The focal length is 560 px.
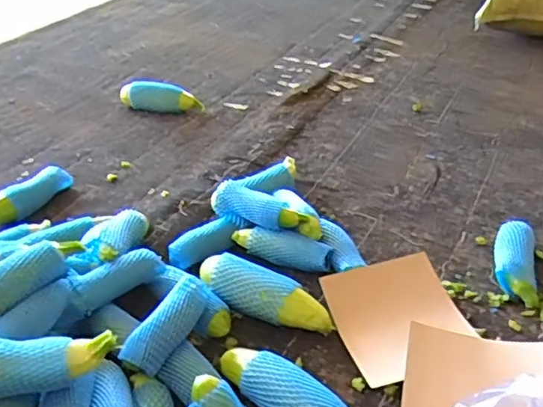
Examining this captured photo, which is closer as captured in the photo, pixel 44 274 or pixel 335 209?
pixel 44 274

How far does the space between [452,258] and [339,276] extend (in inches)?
10.29

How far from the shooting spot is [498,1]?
191.1cm

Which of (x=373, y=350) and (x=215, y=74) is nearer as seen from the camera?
(x=373, y=350)

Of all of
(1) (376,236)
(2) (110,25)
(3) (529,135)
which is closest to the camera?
(1) (376,236)

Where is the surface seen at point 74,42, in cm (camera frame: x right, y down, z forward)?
(-76.3, -62.5, 217.2)

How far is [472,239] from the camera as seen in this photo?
3.855ft

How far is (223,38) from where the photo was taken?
7.073 ft

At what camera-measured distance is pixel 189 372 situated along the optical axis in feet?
2.829

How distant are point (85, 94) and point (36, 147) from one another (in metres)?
0.330

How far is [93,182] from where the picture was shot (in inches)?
55.10

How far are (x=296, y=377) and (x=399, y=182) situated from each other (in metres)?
0.666

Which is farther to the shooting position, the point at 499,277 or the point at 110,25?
the point at 110,25

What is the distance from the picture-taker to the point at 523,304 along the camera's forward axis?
3.288 feet

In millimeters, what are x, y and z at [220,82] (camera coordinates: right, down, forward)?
(-170, -404, 1877)

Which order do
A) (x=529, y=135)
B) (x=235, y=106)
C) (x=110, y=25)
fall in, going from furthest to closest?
(x=110, y=25) → (x=235, y=106) → (x=529, y=135)

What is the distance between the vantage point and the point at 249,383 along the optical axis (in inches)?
33.11

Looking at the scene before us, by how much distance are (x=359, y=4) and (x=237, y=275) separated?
1781 millimetres

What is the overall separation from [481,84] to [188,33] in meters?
1.103

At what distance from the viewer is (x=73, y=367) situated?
0.745m

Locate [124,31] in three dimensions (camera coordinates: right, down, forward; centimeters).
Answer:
(-58.9, -69.2, 225.0)

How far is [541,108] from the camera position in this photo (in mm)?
1659

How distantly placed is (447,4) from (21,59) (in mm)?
1712
